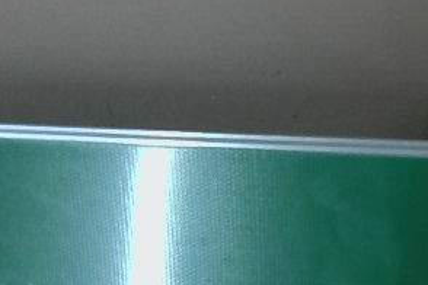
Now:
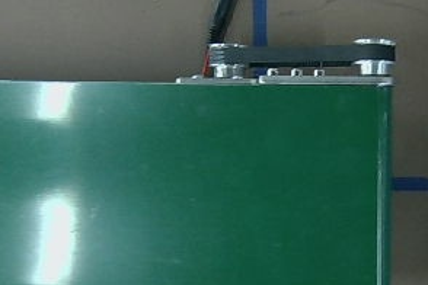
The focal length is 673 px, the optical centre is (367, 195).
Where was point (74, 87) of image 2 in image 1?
[207, 151]
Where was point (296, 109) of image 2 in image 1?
out of view
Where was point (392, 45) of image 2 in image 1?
out of view
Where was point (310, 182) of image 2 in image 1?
out of view
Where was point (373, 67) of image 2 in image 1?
out of view
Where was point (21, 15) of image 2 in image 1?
out of view
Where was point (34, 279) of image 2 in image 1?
out of view
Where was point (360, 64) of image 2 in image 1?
out of view
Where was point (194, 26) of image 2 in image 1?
out of view
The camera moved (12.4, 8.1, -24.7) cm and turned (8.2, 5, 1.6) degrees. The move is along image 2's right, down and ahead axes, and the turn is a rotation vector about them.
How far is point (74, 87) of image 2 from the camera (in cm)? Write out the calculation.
Match in image 1: (207, 151)
Lens distortion: small
With the camera's turn undone = (207, 151) rotated by (-8.2, -5, -1.6) degrees = (143, 253)
Parallax in y = 253 − 87 = 166 px
Pixels from centre = 253 − 195 = 58 px
Depth = (focal length × move down − pixels from centre × move ahead) / parallax = (673 × 8.1 − 58 × (-24.7)) / 166 = (5451.3 − (-1432.6)) / 166 = 6883.9 / 166 = 41.5 cm
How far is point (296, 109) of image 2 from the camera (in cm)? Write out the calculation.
Match in image 1: out of view, so can't triangulate
Depth by eye ≈ 41.2 cm
